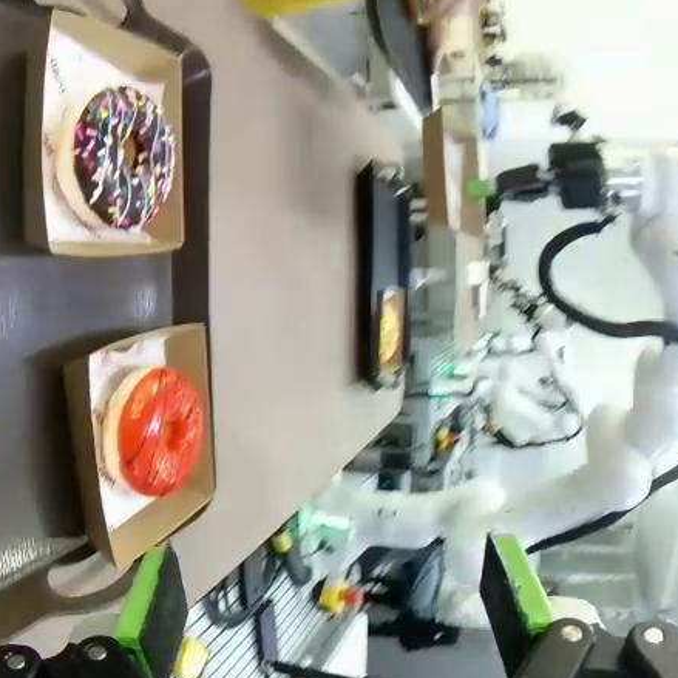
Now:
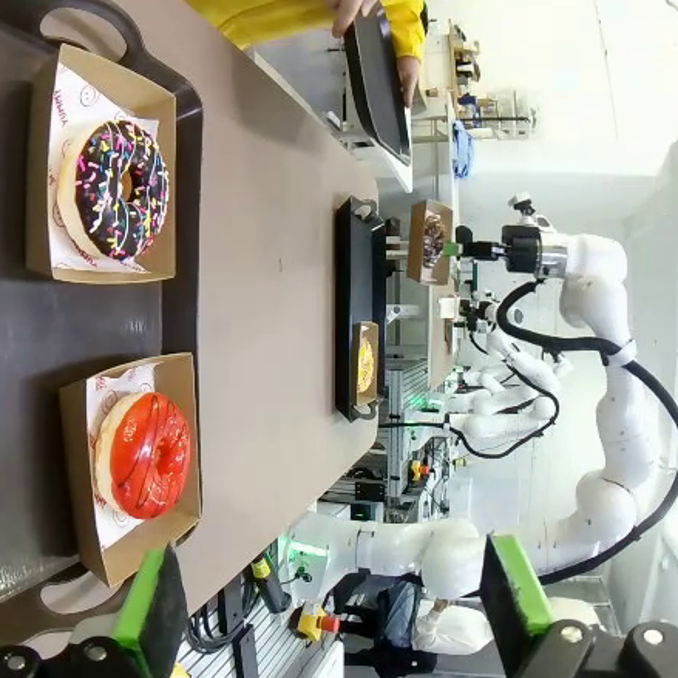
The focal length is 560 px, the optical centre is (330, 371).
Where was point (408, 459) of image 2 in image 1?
[435, 427]
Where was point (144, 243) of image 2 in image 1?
[149, 211]
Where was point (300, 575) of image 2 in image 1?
[322, 547]
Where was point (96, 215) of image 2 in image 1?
[96, 184]
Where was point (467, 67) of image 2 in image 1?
[493, 29]
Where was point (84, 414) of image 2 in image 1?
[88, 391]
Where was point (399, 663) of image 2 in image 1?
[423, 635]
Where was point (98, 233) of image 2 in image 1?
[98, 203]
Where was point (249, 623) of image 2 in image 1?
[269, 598]
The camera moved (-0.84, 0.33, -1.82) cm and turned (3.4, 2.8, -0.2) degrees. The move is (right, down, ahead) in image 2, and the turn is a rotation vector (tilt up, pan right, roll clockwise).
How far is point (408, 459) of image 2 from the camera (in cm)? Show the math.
Match in image 1: (435, 427)
Lens distortion: small
With the camera's turn undone = (435, 427) rotated by (-3.4, -2.8, 0.2) degrees = (407, 461)
Disparity in y = 461 - 459 = 2 px, too small to triangulate
Depth ≈ 268.1 cm
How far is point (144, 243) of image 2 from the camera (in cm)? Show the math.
Match in image 1: (149, 211)
Lens distortion: too large to triangulate
Depth ≈ 35.6 cm
